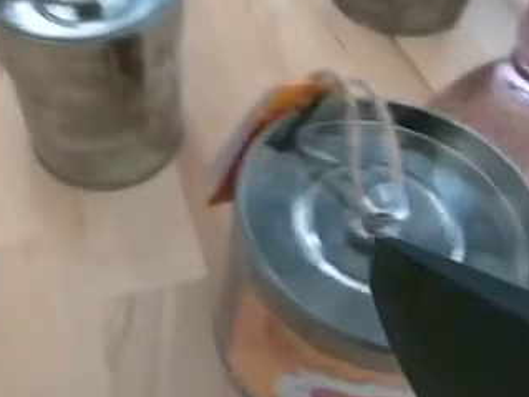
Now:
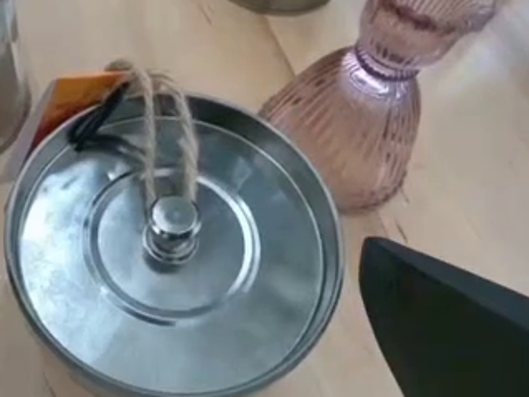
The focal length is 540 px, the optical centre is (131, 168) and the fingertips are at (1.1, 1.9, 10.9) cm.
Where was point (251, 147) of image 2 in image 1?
[439, 147]
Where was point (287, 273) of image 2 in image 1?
[489, 257]
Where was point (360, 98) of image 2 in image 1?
[518, 107]
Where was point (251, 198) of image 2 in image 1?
[442, 192]
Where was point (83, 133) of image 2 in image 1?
[285, 136]
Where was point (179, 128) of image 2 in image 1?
[379, 128]
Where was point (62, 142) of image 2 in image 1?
[265, 142]
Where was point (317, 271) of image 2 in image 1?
[520, 255]
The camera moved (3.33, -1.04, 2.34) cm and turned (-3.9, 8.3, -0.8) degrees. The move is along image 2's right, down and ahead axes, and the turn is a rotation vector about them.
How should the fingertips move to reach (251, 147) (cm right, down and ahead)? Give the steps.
In image 1: (439, 147)
Lens distortion: small
With the camera's turn undone = (439, 147) rotated by (3.9, -8.3, 0.8) degrees = (344, 116)
Parallax in x = 344 - 251 = 93 px
Pixels from centre = 344 - 131 = 213 px
Depth = (focal length * move right - pixels from centre * move ahead) / parallax = (540 * 3.33 - 213 * 2.34) / 93 = (1798.2 - 498.42) / 93 = 1299.78 / 93 = 14.0 cm
Right of the camera = (x - centre x) * depth / focal length = (251 - 131) * 14.0 / 540 = 3.1 cm
Down from the camera = (y - centre y) * depth / focal length = (147 - 168) * 14.0 / 540 = -0.5 cm
From the fingertips = (right, down, depth) - fingertips = (3.1, -0.5, 14.0) - (1.1, 1.9, 10.9) = (2.0, -2.4, 3.1) cm
Between the fingers? no
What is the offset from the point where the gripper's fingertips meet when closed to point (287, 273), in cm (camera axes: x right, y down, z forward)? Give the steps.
In image 1: (489, 257)
Lens distortion: small
With the camera's turn undone = (489, 257) rotated by (3.9, -8.3, 0.8) degrees = (382, 218)
Parallax in x = 382 - 287 = 95 px
Pixels from centre = 382 - 131 = 251 px
Depth = (focal length * move right - pixels from centre * move ahead) / parallax = (540 * 3.33 - 251 * 2.34) / 95 = (1798.2 - 587.34) / 95 = 1210.86 / 95 = 12.7 cm
Right of the camera = (x - centre x) * depth / focal length = (287 - 131) * 12.7 / 540 = 3.7 cm
Down from the camera = (y - centre y) * depth / focal length = (273 - 168) * 12.7 / 540 = 2.5 cm
From the fingertips = (right, down, depth) - fingertips = (3.7, 2.5, 12.7) - (1.1, 1.9, 10.9) = (2.6, 0.6, 1.8) cm
Between the fingers? maybe
